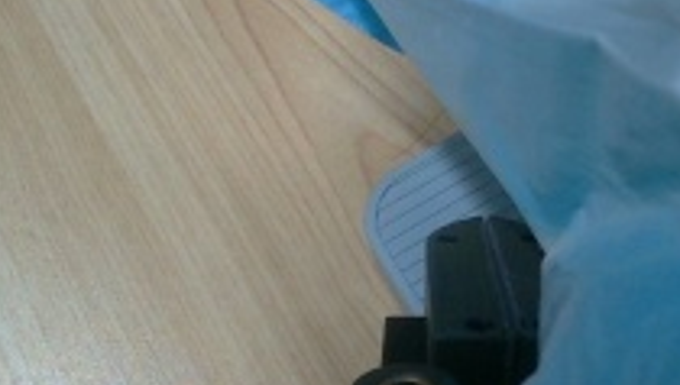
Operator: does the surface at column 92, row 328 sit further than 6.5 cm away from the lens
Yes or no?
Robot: Yes
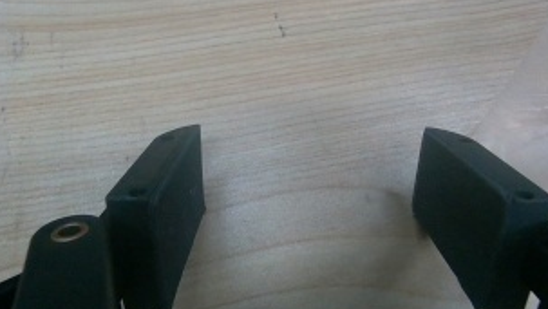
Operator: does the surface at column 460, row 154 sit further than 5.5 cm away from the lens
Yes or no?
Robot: Yes
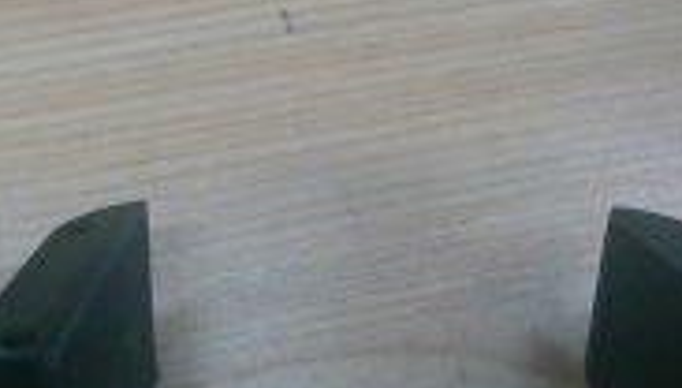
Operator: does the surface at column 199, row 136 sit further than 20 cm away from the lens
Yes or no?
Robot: No
